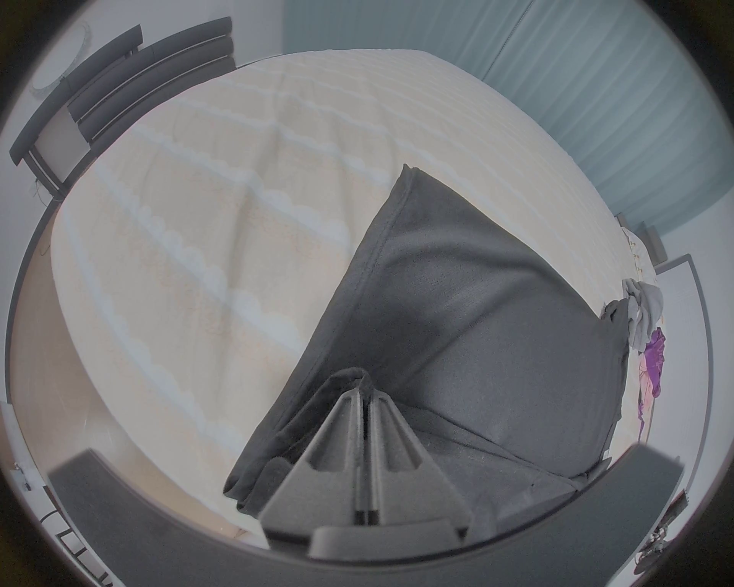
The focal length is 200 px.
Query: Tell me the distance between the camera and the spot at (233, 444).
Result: approx. 9.1 centimeters
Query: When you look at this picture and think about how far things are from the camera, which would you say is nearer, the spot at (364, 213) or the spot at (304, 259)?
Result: the spot at (304, 259)
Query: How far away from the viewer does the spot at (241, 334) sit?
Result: approx. 11.1 centimeters
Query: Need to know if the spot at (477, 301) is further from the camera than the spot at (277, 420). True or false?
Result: true
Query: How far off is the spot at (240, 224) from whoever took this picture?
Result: approx. 12.8 centimeters
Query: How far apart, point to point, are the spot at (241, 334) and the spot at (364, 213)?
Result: approx. 12.5 centimeters
